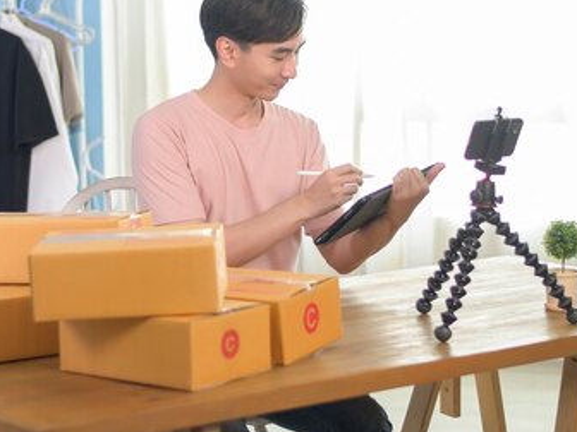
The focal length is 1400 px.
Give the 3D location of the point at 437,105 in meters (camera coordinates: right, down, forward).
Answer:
(0.53, -0.40, 5.02)

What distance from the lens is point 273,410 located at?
190 cm

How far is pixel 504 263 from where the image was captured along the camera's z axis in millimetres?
3000

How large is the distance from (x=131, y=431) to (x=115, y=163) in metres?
3.29

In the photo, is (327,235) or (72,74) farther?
(72,74)

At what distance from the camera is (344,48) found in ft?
16.6

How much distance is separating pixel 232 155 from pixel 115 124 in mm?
2519

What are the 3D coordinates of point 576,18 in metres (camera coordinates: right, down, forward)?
(1.00, -0.69, 4.88)

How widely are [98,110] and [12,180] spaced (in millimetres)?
1032

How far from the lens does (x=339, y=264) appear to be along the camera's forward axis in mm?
2800

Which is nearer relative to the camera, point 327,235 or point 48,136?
point 327,235

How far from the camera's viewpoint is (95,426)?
1.74 metres

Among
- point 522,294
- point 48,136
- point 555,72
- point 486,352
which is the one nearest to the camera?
point 486,352

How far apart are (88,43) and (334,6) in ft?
3.03

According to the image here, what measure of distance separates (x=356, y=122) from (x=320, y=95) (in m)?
0.17

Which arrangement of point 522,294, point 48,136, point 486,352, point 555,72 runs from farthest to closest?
point 555,72 > point 48,136 > point 522,294 > point 486,352

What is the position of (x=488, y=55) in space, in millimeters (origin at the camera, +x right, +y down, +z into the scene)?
(707, -567, 4957)

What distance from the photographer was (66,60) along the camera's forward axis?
433 centimetres

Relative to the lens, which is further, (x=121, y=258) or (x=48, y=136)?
(x=48, y=136)

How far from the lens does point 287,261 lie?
2758mm

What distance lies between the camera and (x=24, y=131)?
4.11 meters

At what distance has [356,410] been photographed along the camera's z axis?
2.42m

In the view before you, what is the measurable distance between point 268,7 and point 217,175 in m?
0.34
